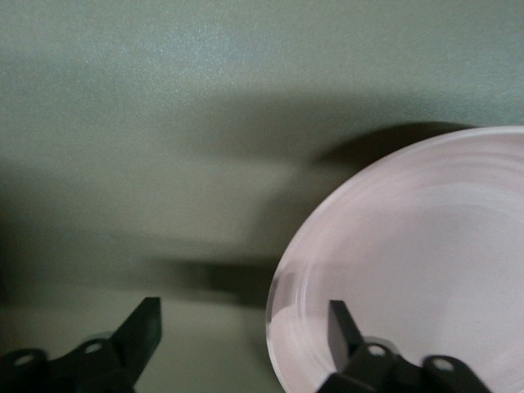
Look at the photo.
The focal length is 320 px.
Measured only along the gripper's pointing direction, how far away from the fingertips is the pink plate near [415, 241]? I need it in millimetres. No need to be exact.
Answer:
About 9 millimeters.
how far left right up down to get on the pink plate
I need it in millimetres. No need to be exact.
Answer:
Right 91 millimeters, up 39 millimeters.
